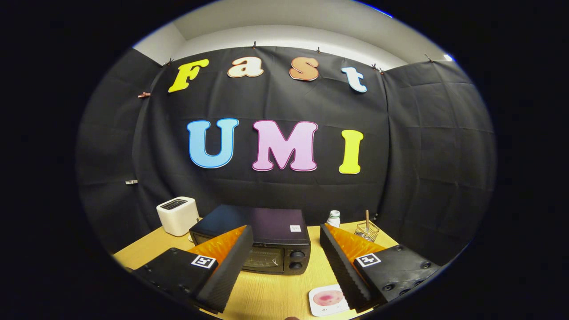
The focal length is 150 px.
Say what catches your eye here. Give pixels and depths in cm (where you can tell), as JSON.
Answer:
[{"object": "wooden table", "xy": [271, 293]}, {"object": "small white bottle", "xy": [334, 218], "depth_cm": 49.3}, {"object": "wire basket", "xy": [367, 230]}, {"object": "white bread toaster", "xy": [178, 215], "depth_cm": 44.9}, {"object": "black toaster oven", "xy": [267, 240], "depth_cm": 30.6}]

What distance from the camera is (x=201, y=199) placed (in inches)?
29.36

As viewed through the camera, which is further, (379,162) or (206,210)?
(379,162)

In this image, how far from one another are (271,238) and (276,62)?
1108 millimetres

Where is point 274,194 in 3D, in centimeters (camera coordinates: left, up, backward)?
(8.2, -19.0, -81.5)

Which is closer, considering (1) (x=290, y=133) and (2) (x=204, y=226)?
(2) (x=204, y=226)

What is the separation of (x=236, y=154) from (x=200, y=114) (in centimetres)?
37.9

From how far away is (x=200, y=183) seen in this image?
74.3 cm

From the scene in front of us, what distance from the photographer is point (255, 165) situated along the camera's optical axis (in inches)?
31.18

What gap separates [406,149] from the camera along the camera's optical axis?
2.528 ft

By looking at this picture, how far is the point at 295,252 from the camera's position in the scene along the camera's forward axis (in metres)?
0.296

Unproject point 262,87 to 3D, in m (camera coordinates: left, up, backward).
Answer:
(0.157, 0.544, -0.758)

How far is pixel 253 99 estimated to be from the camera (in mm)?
757

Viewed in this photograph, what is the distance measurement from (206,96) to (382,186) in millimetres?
1432

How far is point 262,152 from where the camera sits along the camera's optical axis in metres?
0.792

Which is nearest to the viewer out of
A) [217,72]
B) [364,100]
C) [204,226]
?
[204,226]

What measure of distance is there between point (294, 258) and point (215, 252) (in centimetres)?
28.7

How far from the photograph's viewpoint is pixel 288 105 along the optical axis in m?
0.795
